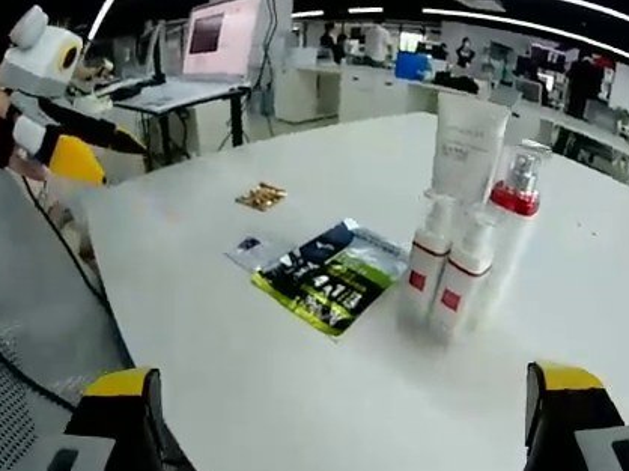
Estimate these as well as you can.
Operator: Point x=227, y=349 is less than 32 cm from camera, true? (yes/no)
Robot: yes
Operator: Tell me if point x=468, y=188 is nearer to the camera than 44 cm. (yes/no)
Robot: yes
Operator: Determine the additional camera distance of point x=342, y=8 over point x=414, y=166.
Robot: roughly 402.3 cm
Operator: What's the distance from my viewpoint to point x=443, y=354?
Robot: roughly 23.7 cm
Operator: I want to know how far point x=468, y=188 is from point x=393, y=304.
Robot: roughly 12.7 cm
